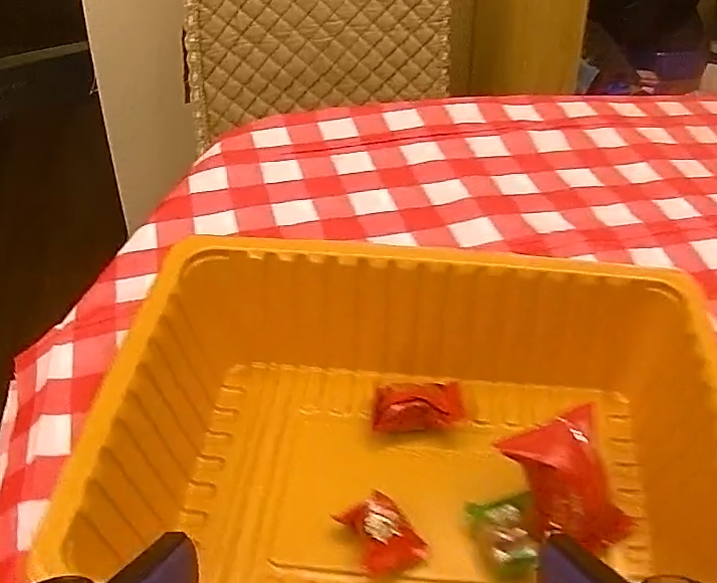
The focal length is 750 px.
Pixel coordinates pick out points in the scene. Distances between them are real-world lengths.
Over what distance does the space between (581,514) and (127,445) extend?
0.192 m

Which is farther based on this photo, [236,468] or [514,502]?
[236,468]

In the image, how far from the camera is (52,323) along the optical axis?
5.025ft

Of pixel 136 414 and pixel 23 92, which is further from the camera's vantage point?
pixel 23 92

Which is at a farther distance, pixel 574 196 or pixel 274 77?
pixel 274 77

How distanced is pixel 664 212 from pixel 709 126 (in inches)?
7.33

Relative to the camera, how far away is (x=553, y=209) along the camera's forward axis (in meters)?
0.516

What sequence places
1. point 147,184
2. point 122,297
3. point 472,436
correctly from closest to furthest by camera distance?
point 472,436 < point 122,297 < point 147,184

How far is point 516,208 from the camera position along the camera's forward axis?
515 millimetres

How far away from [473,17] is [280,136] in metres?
0.940

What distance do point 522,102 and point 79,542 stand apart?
53.8 centimetres

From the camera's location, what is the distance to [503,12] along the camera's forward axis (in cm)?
125.5

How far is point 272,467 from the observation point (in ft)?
1.137

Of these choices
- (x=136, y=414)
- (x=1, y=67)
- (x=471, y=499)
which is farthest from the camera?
(x=1, y=67)

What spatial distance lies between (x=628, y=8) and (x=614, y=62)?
12.6 cm

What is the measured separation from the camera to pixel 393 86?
1.213 meters

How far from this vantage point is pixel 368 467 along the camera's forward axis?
13.64 inches

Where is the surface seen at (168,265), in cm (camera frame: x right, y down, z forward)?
(-9.5, -1.4, 36.7)

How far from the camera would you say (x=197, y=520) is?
0.322 m

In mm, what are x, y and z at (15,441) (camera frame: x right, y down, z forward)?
(-186, 78, 370)

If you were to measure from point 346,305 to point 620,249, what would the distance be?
20.7 cm

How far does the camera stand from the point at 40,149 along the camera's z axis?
2.140m

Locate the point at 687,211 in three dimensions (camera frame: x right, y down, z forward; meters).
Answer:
(0.244, -0.063, 0.520)
